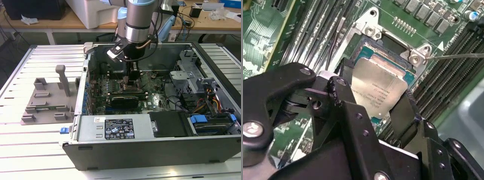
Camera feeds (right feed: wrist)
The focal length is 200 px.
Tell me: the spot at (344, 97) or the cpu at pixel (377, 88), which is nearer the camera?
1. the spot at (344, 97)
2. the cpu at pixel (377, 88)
1.

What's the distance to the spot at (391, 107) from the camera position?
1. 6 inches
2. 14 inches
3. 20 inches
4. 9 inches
1.

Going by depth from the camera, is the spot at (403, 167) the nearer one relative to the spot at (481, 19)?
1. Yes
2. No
1.

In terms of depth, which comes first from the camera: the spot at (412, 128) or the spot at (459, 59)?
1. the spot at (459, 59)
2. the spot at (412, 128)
2.

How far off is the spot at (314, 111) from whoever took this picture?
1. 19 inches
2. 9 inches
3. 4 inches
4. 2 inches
3.

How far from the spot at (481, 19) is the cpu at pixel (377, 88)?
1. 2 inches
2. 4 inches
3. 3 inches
2.

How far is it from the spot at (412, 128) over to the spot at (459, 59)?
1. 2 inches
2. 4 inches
2.

